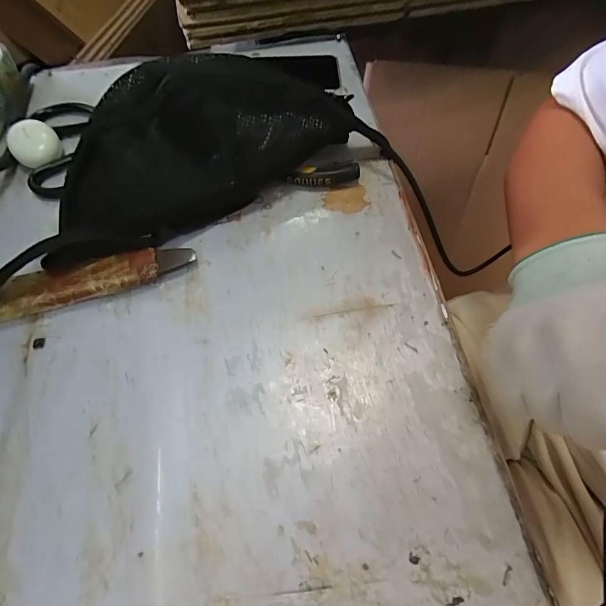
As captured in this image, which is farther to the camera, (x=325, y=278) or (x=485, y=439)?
(x=325, y=278)

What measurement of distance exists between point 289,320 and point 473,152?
0.840 meters

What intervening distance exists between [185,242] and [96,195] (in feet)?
0.261

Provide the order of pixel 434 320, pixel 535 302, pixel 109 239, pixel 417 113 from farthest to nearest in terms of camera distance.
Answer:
pixel 417 113, pixel 109 239, pixel 434 320, pixel 535 302

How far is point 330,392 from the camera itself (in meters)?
0.271

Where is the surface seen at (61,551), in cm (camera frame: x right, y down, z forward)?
(-14.8, 15.3, 22.4)

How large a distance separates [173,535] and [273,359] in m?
0.130

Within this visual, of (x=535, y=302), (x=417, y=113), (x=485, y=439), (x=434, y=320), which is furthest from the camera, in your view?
(x=417, y=113)

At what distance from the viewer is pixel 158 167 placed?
33.3cm

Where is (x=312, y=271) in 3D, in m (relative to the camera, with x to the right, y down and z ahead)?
(0.008, -0.027, 0.325)

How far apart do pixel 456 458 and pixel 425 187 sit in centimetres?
84.4

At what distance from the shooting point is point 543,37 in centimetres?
79.6

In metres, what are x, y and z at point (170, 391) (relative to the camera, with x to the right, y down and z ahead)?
(-0.097, 0.066, 0.274)

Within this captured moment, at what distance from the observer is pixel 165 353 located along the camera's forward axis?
29.2 centimetres

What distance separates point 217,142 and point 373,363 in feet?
0.781

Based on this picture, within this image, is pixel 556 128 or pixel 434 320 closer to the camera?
pixel 434 320

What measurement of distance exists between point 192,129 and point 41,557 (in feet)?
1.093

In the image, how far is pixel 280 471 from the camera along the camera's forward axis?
24.6cm

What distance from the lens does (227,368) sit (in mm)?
284

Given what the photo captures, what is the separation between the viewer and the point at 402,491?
23.6 cm

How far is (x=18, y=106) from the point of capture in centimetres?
46.9

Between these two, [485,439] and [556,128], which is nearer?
[485,439]

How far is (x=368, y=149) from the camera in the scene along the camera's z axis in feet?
1.315
